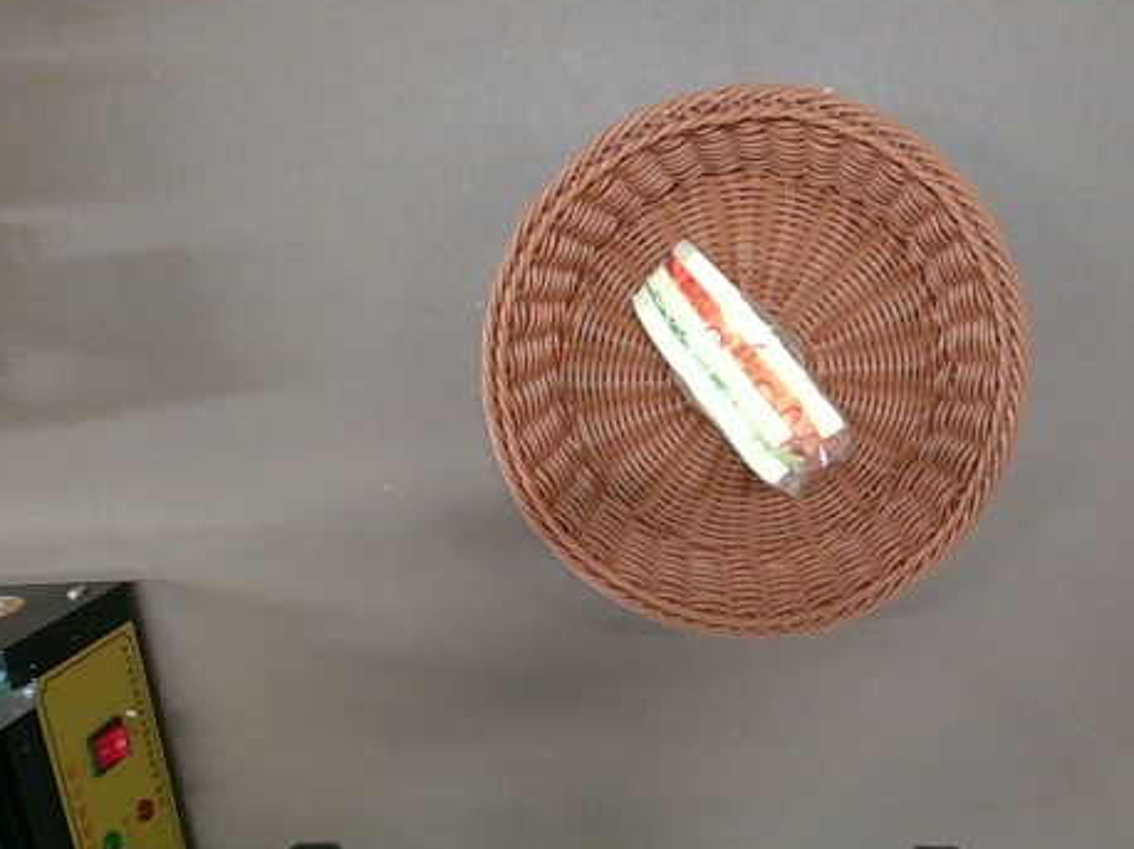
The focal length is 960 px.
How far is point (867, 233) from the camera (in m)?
0.53
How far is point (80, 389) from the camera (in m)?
0.57
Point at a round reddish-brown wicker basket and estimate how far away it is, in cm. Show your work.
Position in the image: (840, 224)
Edge pixels: (756, 85), (756, 634)
Size in pixels = 634 − 85 = 549 px
Physical size ≈ 29.2 cm
Distance from the camera = focal length × physical size / size in pixels = 960 × 29.2 / 549 = 51.1 cm
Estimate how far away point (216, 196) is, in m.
0.54
